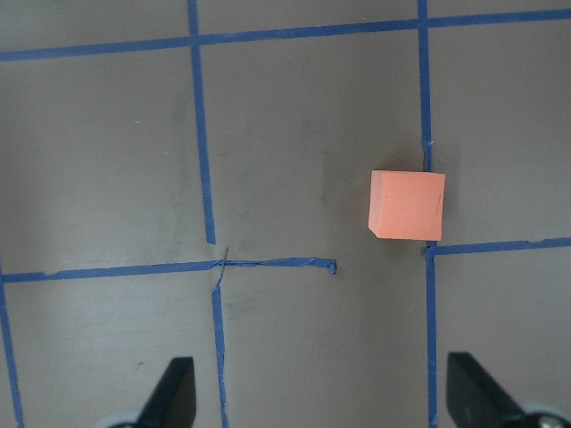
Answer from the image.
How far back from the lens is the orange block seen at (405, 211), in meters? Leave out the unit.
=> 0.384
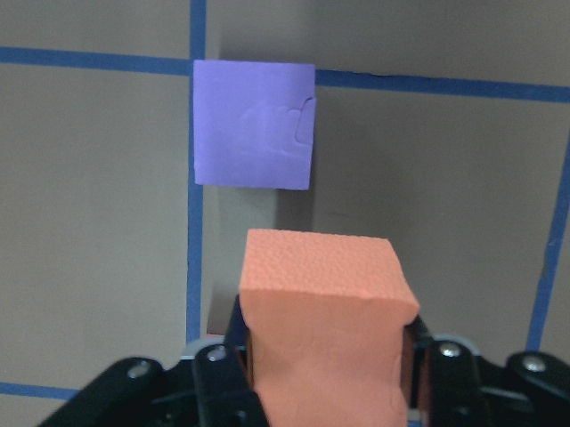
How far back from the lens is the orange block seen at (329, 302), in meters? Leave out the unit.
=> 0.134
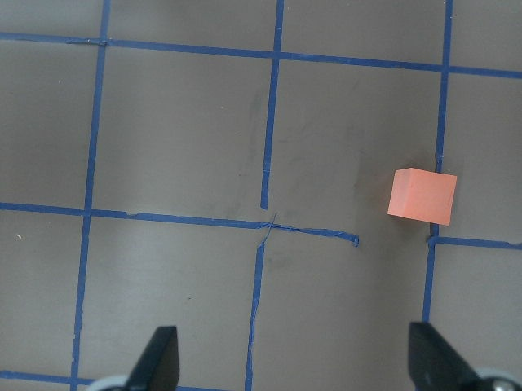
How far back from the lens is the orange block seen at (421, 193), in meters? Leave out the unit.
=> 0.463
